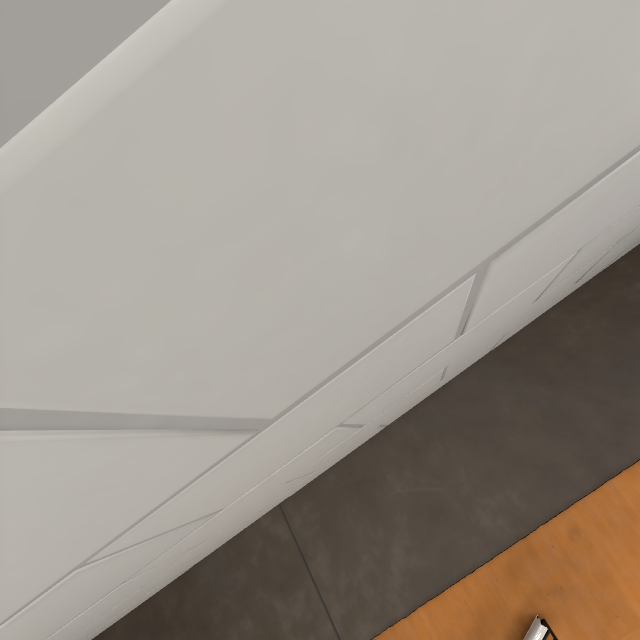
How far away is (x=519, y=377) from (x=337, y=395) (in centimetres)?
94.1

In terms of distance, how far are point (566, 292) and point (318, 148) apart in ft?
3.57

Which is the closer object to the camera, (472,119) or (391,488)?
(472,119)

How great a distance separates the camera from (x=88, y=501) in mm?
164

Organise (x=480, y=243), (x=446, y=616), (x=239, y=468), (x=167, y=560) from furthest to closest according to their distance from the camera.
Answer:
(x=446, y=616) > (x=167, y=560) > (x=239, y=468) > (x=480, y=243)

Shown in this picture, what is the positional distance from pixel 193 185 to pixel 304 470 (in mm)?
705

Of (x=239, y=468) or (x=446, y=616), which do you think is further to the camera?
(x=446, y=616)

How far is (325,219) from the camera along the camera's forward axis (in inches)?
3.89

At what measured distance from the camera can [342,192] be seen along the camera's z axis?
94mm

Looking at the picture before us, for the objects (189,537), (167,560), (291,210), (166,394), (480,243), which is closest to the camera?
(291,210)

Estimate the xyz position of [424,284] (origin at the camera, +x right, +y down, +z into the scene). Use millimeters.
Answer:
(70, -24, 194)

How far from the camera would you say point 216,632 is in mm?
1001

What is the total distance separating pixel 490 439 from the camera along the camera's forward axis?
934 millimetres

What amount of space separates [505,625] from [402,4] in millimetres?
1249

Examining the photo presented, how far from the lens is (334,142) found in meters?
0.08

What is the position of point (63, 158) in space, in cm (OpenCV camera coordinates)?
(-4.7, -2.9, 5.2)

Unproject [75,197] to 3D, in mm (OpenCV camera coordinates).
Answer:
(-49, -24, 57)

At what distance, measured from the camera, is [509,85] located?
0.10 meters

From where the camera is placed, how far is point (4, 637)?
1.007 feet

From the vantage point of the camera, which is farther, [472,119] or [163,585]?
[163,585]

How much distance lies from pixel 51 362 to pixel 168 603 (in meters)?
1.54

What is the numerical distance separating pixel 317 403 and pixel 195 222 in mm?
230

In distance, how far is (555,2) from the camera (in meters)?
0.08
